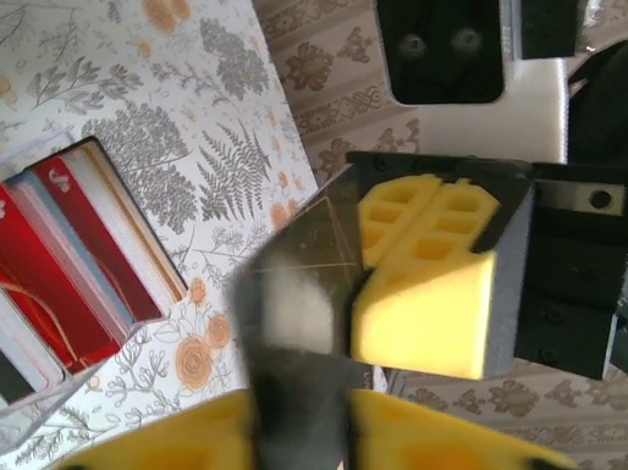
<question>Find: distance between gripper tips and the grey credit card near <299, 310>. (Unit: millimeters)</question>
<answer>The grey credit card near <299, 310> is 21 millimeters away.</answer>
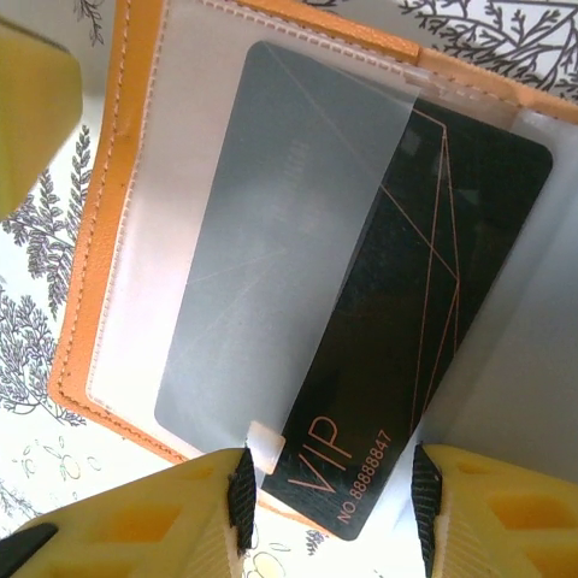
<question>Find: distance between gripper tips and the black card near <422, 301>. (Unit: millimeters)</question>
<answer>The black card near <422, 301> is 38 millimeters away.</answer>
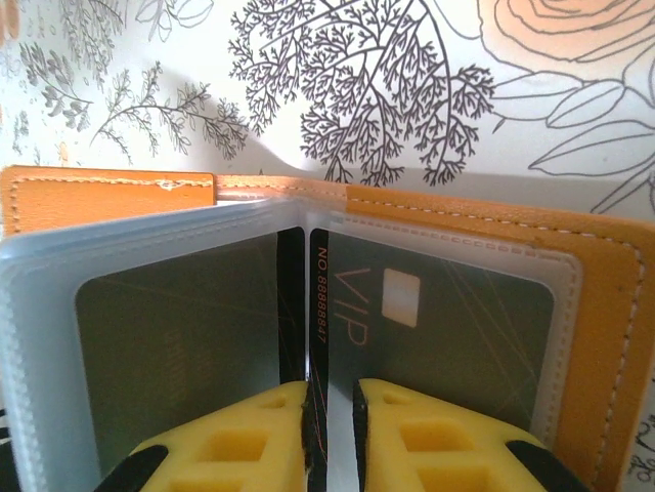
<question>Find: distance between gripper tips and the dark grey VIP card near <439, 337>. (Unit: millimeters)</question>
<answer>The dark grey VIP card near <439, 337> is 32 millimeters away.</answer>
